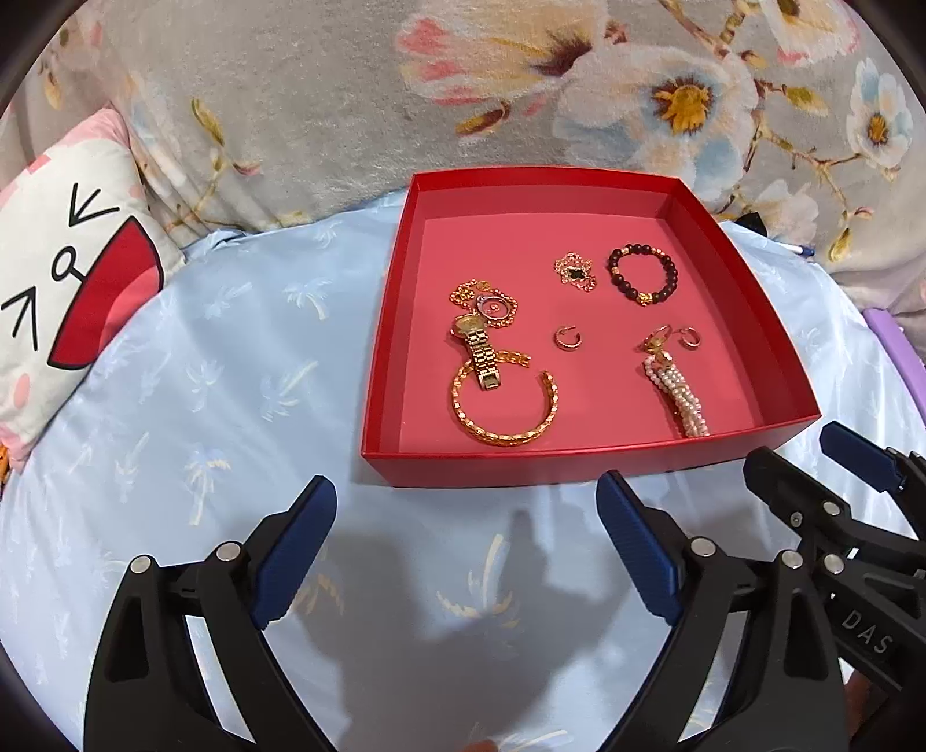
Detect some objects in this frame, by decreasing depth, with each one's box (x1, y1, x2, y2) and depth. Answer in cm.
- red box: [361, 167, 820, 488]; 27.5 cm
- dark bead bracelet: [607, 244, 678, 306]; 22.7 cm
- gold hoop earring: [676, 327, 702, 350]; 21.3 cm
- gold wristwatch: [453, 313, 501, 390]; 21.2 cm
- pearl bracelet: [642, 326, 710, 438]; 19.4 cm
- gold bangle: [450, 351, 558, 447]; 18.2 cm

